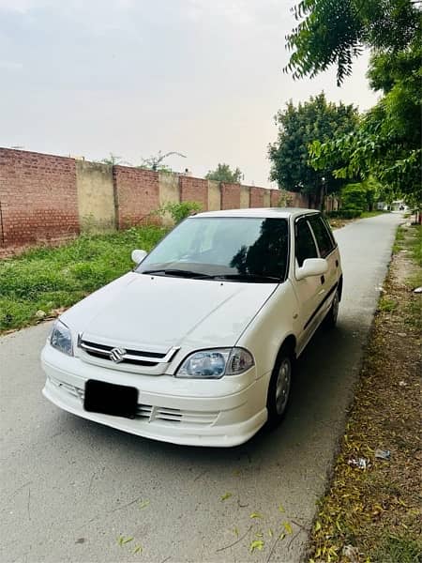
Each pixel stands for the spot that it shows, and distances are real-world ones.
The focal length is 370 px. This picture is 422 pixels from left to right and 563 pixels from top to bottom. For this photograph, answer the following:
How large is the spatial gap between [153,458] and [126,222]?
10014 mm

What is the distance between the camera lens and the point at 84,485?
218 centimetres

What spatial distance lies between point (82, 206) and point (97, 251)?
77.8 inches

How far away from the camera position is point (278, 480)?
223cm

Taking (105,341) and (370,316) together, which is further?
(370,316)

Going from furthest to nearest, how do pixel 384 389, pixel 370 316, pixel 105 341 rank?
pixel 370 316 > pixel 384 389 > pixel 105 341

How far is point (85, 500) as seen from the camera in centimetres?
207

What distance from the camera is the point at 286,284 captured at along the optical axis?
9.73ft

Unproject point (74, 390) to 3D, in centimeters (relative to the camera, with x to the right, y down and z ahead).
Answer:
(-90, 72, 245)

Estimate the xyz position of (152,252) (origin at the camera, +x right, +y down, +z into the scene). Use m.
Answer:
(-0.59, -0.29, 3.71)

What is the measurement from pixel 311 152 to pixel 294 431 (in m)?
2.79

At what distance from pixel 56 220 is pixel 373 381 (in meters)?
8.31

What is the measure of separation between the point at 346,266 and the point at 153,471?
334 inches

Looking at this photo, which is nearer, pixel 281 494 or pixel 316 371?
pixel 281 494

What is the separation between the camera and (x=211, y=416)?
2.16m

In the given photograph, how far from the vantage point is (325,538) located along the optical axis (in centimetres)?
183

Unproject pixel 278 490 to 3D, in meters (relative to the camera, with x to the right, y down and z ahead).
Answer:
(0.39, 1.22, 2.16)

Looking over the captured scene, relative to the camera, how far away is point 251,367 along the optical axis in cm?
225

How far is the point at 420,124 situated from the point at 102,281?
5.40 meters

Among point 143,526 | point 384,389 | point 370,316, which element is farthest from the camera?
point 370,316

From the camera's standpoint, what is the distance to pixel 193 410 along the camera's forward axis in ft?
7.02

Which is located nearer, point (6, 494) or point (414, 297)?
point (6, 494)

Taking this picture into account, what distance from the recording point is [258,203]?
822 inches
